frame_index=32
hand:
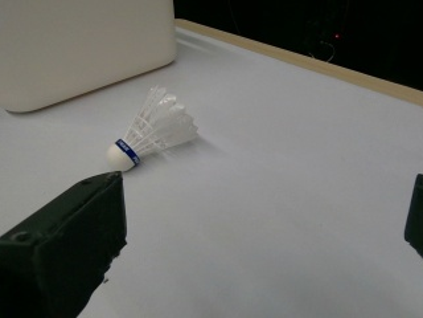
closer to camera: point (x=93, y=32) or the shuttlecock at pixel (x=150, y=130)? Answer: Pretty sure it's the shuttlecock at pixel (x=150, y=130).
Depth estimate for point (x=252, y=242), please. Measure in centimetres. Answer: About 19.9 centimeters from the camera.
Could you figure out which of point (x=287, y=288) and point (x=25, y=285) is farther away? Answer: Point (x=287, y=288) lies farther out.
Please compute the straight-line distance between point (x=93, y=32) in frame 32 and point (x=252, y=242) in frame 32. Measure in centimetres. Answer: Somewhere around 29.7 centimeters.
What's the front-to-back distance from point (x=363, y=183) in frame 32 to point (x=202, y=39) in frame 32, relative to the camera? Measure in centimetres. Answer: Estimated 28.9 centimeters.
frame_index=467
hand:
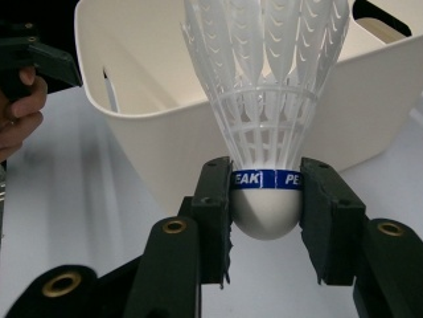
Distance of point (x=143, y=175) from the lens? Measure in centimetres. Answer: Roughly 19.3 centimeters.
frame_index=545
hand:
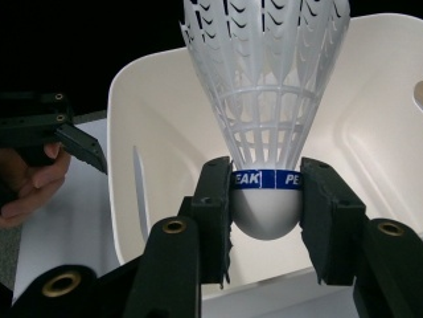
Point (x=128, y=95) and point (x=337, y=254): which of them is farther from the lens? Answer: Farther: point (x=128, y=95)
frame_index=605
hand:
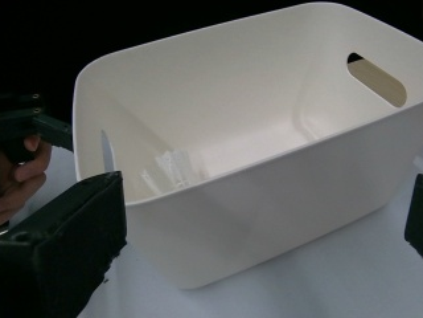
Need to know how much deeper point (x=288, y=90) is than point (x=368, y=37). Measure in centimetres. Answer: Point (x=288, y=90) sits 9.4 centimeters further back.
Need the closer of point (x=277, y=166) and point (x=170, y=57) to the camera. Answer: Point (x=277, y=166) is the nearer one.
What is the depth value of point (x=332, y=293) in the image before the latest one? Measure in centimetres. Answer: 24.0 centimeters or so.
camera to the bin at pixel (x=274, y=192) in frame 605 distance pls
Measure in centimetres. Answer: 17.5 centimeters.
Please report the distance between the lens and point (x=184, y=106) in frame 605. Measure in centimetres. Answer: Maybe 32.2 centimeters.
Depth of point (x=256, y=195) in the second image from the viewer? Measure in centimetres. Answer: Point (x=256, y=195) in the second image sits about 8.9 centimeters away.
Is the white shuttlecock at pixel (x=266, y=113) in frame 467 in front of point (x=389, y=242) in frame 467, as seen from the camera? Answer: no
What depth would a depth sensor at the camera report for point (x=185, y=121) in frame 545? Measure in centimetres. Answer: It's 27.9 centimeters away.
